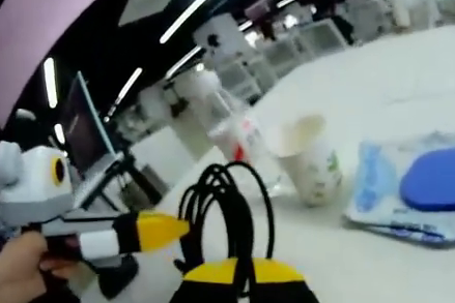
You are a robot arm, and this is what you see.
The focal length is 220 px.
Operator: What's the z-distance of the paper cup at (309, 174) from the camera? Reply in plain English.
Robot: I'd say 0.202 m.
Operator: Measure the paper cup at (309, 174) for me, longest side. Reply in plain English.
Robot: Maybe 0.096 m.
